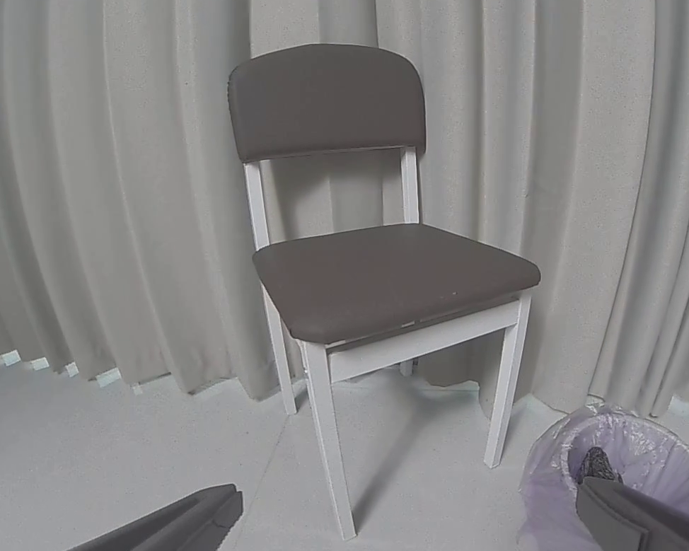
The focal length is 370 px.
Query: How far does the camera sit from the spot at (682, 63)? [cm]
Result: 44.7 cm
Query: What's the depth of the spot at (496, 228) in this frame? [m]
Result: 0.679 m
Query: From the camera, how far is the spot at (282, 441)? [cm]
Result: 79.5 cm
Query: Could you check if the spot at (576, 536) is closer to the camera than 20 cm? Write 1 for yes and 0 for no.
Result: 0
